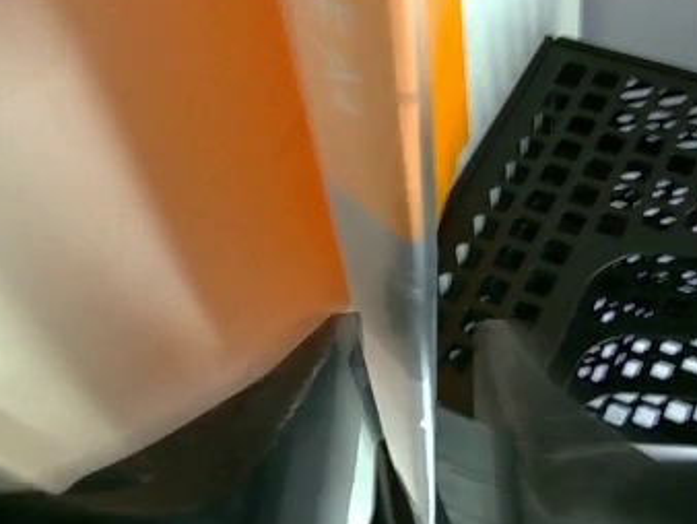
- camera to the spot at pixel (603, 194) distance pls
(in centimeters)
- 43 cm
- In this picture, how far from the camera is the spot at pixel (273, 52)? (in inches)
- 10 in
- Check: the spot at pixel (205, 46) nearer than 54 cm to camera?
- Yes
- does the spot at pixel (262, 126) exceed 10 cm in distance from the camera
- Yes
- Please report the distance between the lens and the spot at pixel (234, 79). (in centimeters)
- 25 cm
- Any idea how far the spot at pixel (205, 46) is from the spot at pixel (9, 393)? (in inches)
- 4 in
